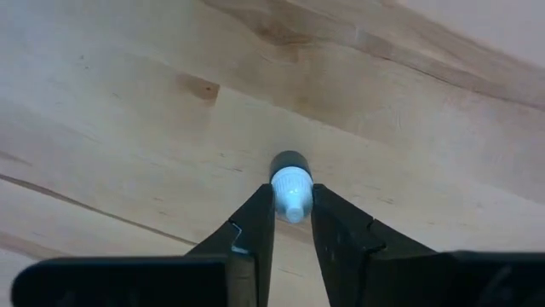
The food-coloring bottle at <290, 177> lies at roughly 11.0 centimeters from the camera.
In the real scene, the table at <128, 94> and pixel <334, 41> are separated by 10.0 centimeters, point to point.
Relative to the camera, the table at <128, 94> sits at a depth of 13.3 centimeters.
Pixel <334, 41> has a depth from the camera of 12.3 centimeters.
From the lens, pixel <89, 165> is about 14.3 centimeters away.
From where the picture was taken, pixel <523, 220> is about 14.1 centimeters away.
